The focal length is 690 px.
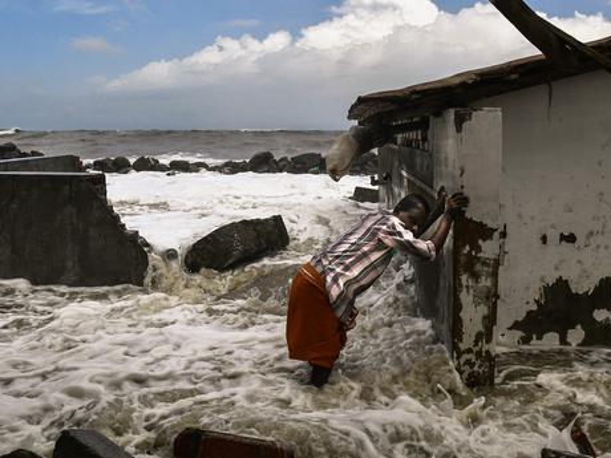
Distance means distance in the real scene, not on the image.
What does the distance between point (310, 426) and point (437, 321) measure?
1.98 meters

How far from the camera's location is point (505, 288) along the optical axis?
6.36 m

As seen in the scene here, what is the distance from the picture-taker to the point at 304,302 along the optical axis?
17.1ft

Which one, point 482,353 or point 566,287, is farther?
point 566,287

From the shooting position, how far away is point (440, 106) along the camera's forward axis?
5.86 meters

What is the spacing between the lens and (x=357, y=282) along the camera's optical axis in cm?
521

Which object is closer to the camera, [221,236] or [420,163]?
[420,163]

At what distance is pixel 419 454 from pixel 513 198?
108 inches

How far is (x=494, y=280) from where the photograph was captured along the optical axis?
532 centimetres

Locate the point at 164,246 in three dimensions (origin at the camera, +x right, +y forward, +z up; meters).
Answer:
(-1.98, 9.63, -0.24)

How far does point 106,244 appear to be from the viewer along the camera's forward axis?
8.54 meters

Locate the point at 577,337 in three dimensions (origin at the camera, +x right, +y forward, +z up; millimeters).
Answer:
(2515, 6387, -1008)

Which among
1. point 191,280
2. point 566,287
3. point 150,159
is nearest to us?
point 566,287

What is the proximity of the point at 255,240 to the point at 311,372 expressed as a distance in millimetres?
4462

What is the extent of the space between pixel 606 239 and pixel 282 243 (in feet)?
16.9

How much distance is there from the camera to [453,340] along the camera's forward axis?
5.35 meters

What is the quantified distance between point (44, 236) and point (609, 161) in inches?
252

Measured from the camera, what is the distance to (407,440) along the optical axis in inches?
180

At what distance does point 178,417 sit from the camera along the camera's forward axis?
4.93 metres

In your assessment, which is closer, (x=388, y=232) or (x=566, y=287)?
(x=388, y=232)

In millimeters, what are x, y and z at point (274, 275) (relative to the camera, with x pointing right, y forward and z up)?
(-402, 8850, -598)

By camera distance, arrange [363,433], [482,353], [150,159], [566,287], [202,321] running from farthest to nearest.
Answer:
[150,159]
[202,321]
[566,287]
[482,353]
[363,433]

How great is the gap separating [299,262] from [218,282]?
3.96 feet
